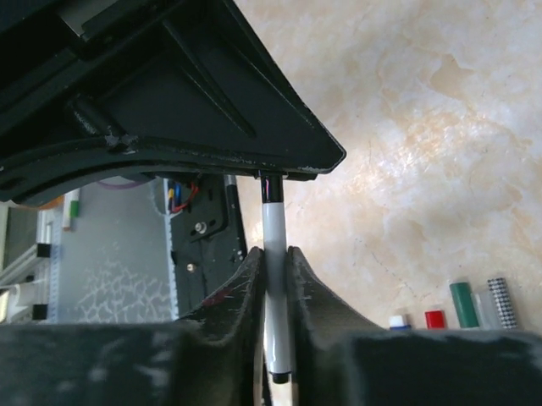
[request] Compute the depth of the point at (217, 166) in camera coordinates.
[reply] 0.149m
[request] how far away is the point at (322, 34) from the camera in this shot
[reply] 0.380m
[request] the point at (533, 223) or the point at (437, 114) nearer to camera
[reply] the point at (533, 223)
[request] Measure the point at (533, 223) to the point at (240, 200), straight line.
[reply] 0.279m
[request] The point at (240, 200) — depth?
[reply] 0.417m
